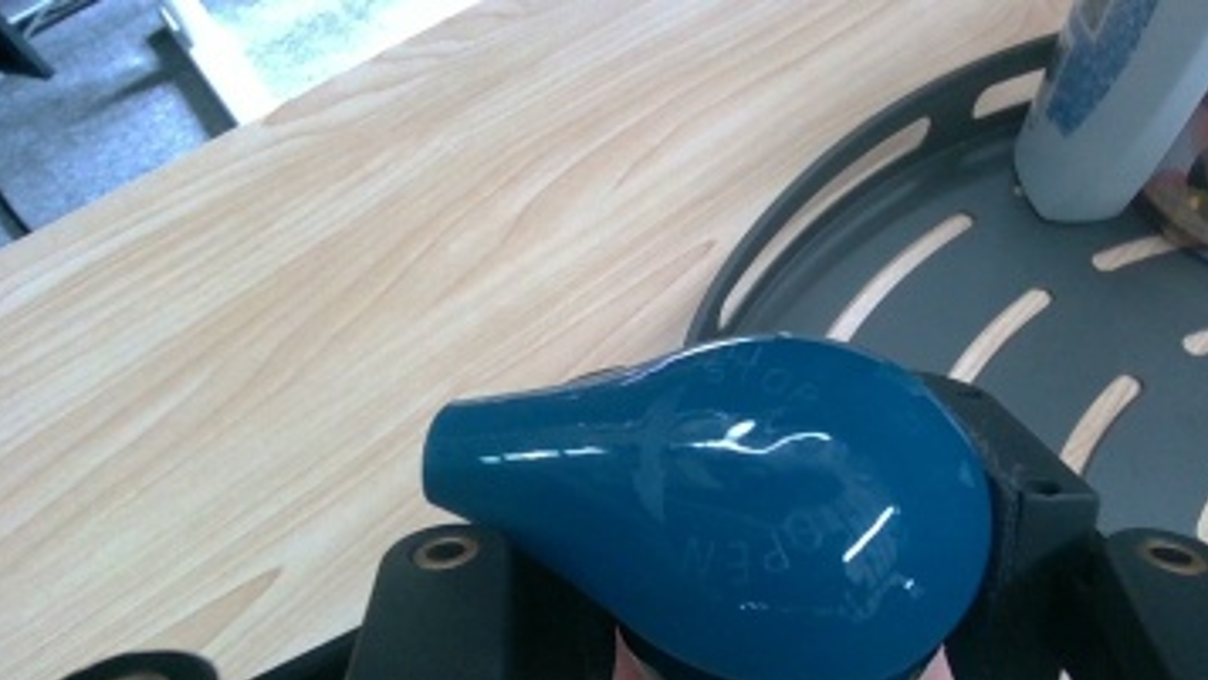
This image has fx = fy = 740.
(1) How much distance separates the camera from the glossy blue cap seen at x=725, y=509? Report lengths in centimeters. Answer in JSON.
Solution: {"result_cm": 7.3}
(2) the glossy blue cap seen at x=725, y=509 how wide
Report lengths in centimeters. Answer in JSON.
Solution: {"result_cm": 4.8}
